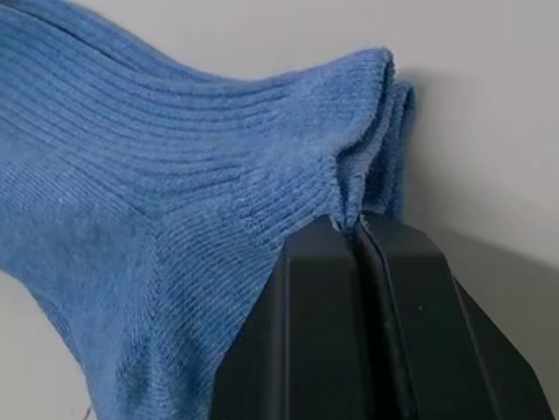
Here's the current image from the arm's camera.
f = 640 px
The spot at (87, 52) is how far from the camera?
about 19.0 centimetres
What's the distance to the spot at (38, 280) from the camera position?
about 17.3 centimetres
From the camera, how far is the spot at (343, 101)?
about 12.1 centimetres
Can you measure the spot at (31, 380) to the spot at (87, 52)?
about 9.4 centimetres
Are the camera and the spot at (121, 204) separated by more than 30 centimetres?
nope
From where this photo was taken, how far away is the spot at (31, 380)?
about 17.4 centimetres
